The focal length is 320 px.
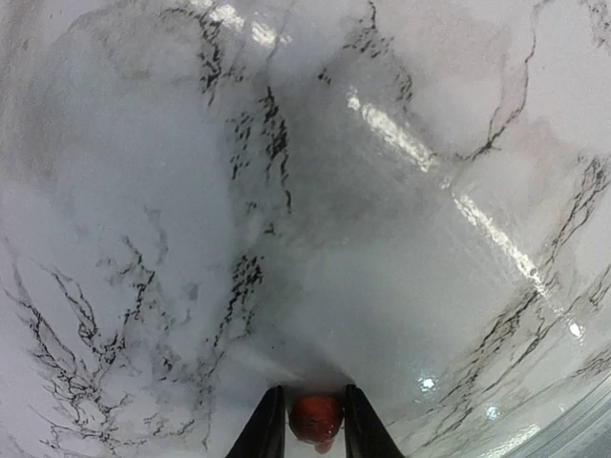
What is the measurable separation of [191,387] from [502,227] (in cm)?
10.1

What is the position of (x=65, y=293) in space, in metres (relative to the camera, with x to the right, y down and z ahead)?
(-0.073, 0.017, 0.075)

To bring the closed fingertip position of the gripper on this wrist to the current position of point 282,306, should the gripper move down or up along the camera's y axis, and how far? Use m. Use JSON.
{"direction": "up", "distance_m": 0.036}

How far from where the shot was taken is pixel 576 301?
0.081m

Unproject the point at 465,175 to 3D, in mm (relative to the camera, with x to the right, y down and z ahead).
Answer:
(33, -13, 63)

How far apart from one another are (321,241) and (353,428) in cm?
4.8

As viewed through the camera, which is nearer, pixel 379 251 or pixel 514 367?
pixel 379 251

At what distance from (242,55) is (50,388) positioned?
15.0cm

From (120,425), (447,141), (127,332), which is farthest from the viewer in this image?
(120,425)

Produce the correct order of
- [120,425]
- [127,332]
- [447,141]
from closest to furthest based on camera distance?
[447,141], [127,332], [120,425]

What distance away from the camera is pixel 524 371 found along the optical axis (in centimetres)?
9.5

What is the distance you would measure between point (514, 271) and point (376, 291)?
0.128 ft

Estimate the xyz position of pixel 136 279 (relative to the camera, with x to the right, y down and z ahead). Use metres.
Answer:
(-0.044, 0.011, 0.073)

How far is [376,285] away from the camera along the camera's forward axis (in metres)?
0.075

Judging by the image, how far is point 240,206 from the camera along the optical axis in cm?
6.5

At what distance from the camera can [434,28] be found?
0.050 meters

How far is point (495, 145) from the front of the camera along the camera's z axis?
0.197ft

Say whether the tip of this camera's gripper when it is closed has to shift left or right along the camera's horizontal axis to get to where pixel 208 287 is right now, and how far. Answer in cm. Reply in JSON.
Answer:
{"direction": "left", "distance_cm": 2.6}

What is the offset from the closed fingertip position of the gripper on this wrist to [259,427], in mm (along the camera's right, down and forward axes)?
(-14, -6, -24)

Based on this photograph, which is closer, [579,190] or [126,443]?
[579,190]

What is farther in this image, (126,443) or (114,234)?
(126,443)

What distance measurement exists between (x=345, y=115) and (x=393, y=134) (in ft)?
0.033

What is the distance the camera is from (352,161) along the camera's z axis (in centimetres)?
6.2

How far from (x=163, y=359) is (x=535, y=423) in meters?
0.170

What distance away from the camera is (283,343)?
3.23 inches

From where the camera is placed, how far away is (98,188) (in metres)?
0.062

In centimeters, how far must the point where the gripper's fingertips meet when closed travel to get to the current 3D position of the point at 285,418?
1.3
